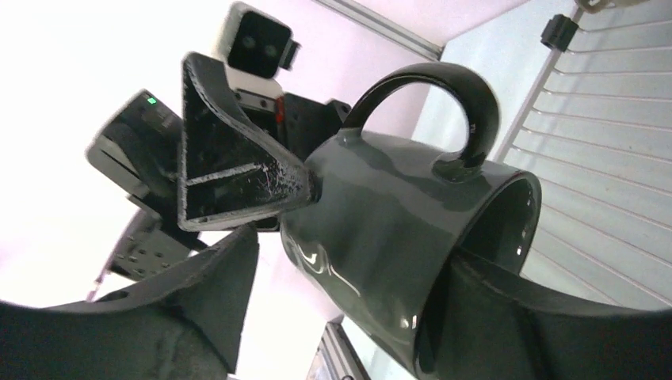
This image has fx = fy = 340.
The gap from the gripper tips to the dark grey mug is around 4.7 cm.
